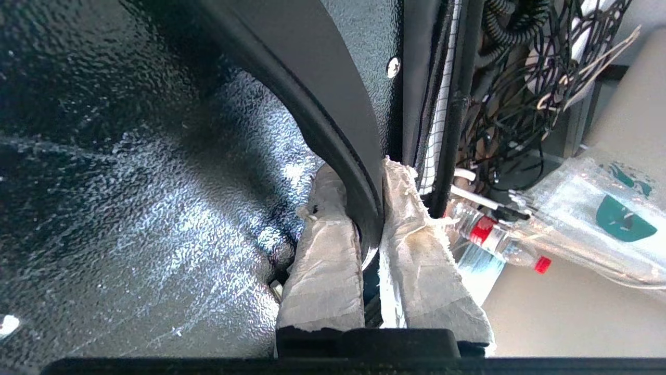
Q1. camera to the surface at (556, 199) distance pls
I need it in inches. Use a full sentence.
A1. The distance between the lens and the surface at (556, 199) is 20.7in.

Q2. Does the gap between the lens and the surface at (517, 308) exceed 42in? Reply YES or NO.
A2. NO.

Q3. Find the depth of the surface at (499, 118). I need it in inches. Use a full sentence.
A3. The photo places the surface at (499, 118) at a depth of 25.2in.

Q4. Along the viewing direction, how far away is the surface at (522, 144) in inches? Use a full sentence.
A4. The camera sees the surface at (522, 144) at a depth of 27.9in.

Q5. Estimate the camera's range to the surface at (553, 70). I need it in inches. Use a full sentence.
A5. The surface at (553, 70) lies at roughly 23.0in from the camera.

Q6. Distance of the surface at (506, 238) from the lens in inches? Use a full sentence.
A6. The surface at (506, 238) appears at a camera distance of 24.7in.

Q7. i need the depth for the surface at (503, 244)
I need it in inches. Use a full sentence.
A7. In camera coordinates, the surface at (503, 244) has a depth of 25.2in.

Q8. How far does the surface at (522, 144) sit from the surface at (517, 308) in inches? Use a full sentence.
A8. The surface at (517, 308) and the surface at (522, 144) are 13.3in apart.

